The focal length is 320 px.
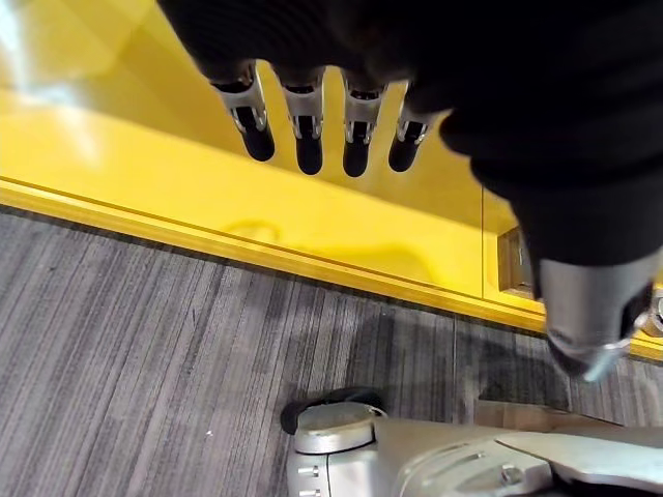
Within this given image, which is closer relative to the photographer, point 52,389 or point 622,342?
point 622,342

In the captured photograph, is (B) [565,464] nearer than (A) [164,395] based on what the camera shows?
Yes

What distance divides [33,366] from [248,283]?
13.57 inches

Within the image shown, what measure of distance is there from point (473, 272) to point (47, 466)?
69.4 centimetres

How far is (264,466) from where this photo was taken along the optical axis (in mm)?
522

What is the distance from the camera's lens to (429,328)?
657mm

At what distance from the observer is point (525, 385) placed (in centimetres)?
66.3

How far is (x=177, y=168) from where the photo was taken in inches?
17.12

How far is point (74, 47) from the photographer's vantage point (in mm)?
453

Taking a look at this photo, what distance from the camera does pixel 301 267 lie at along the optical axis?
456mm

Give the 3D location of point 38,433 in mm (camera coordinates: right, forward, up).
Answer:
(-444, 470, -246)

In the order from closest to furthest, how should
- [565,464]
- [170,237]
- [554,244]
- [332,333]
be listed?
1. [554,244]
2. [565,464]
3. [170,237]
4. [332,333]

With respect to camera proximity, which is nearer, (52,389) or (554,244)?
(554,244)

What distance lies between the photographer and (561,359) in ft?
0.303

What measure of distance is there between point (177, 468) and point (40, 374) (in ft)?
0.844

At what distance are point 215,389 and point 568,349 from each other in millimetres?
559

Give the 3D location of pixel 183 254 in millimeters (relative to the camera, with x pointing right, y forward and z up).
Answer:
(-287, 596, 24)

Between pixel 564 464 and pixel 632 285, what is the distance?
0.114 m

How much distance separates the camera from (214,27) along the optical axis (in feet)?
0.176

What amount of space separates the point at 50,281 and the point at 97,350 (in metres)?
0.147

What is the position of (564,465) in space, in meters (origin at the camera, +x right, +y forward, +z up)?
(0.095, 0.135, -0.083)

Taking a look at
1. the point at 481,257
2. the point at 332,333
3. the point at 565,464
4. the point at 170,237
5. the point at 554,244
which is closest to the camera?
the point at 554,244

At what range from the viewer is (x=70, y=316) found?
0.529 metres
